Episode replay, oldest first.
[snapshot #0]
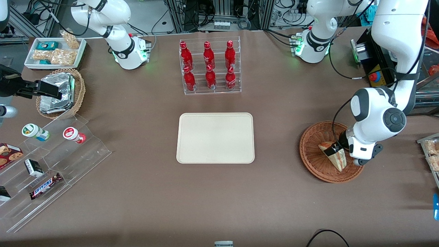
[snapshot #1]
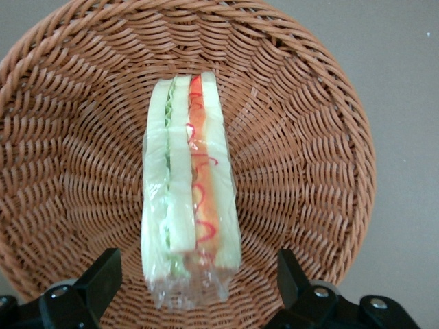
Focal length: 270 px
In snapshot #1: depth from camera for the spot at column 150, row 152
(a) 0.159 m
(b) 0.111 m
(a)
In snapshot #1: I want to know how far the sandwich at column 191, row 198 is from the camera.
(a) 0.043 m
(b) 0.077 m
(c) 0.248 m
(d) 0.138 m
(d)
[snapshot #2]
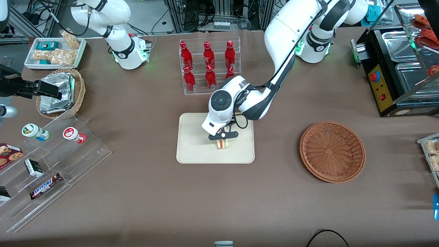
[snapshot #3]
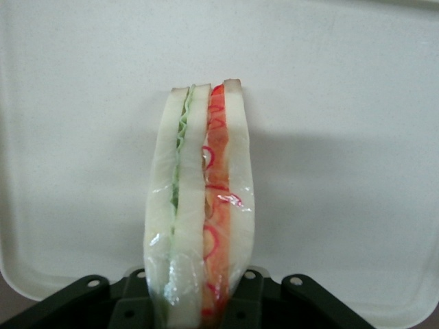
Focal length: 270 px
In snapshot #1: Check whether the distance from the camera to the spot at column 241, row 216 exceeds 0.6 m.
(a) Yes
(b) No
(b)
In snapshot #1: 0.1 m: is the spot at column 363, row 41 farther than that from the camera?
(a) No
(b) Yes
(b)
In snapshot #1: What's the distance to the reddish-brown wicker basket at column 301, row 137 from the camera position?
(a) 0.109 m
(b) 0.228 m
(b)
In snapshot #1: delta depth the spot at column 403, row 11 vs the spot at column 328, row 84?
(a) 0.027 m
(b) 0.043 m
(b)
